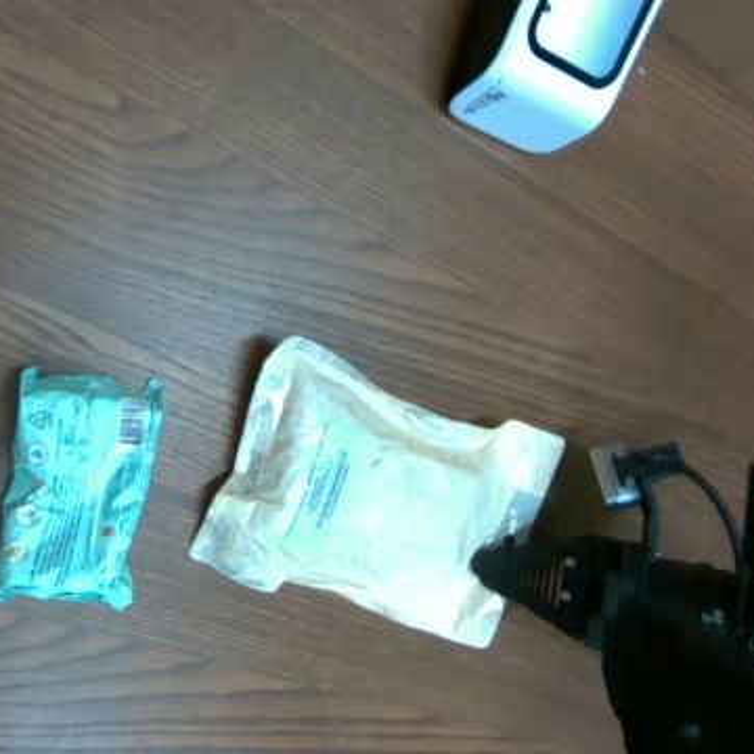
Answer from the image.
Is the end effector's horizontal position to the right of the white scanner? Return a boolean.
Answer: false
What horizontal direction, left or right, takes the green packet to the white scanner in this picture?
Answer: right
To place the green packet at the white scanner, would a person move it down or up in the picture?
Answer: up
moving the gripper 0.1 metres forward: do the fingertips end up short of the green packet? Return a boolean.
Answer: true
